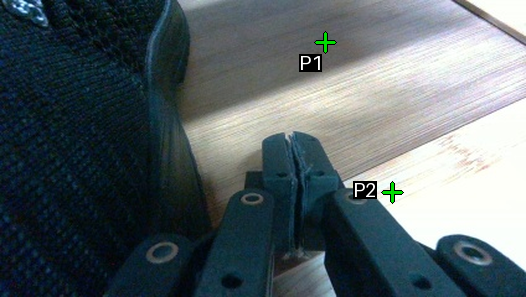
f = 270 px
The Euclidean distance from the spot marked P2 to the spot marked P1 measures 9.7 centimeters.
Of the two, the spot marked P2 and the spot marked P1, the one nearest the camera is the spot marked P2.
